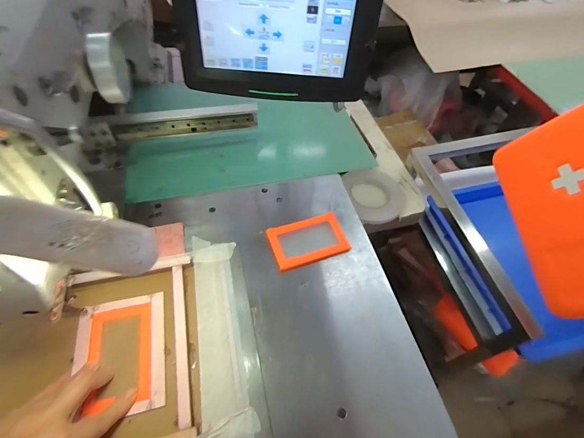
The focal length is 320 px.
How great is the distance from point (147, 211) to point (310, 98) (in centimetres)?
28.0

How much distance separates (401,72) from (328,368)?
109.1cm

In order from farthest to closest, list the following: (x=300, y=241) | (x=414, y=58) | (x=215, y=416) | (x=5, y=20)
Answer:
(x=414, y=58) → (x=300, y=241) → (x=215, y=416) → (x=5, y=20)

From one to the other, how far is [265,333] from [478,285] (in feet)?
1.464

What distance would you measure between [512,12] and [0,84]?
4.869 ft

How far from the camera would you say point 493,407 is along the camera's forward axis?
1.030 metres

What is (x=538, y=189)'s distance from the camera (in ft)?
1.411

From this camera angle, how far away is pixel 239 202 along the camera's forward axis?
0.496 metres

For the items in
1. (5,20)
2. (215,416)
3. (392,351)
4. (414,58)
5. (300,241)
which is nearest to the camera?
(5,20)

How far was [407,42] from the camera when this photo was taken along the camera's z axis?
1.041 m

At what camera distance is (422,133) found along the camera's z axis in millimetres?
1092

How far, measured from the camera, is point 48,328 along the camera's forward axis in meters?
0.361

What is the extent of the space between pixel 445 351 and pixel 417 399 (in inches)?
18.86

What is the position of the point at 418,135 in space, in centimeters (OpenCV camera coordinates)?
(43.6, -28.6, 108.5)

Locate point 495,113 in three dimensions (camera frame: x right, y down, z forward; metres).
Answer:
(1.092, -0.568, 1.695)

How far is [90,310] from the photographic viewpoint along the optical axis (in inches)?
14.37

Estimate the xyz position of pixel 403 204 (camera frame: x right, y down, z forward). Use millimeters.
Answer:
(223, -29, 635)

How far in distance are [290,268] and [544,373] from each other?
109.4 cm

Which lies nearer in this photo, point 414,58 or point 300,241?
point 300,241

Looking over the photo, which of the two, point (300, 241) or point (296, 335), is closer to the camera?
point (296, 335)

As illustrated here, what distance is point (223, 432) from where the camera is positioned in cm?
30.7

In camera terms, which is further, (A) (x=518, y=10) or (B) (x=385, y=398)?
(A) (x=518, y=10)

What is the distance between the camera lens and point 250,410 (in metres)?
0.320
